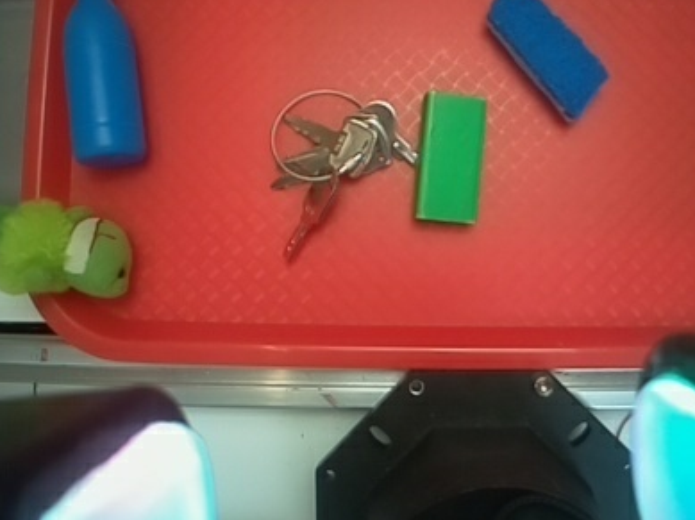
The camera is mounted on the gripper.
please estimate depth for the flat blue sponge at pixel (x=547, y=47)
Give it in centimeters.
Roughly 29.7 cm.
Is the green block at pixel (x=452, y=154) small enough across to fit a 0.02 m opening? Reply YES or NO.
NO
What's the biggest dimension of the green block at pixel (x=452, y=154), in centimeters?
It's 6.5 cm long.
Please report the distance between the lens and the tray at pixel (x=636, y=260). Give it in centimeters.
It's about 30.7 cm away.
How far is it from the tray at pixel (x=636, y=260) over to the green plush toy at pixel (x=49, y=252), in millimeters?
The distance is about 287 mm.
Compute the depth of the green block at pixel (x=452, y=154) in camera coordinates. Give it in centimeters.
The depth is 29.6 cm.
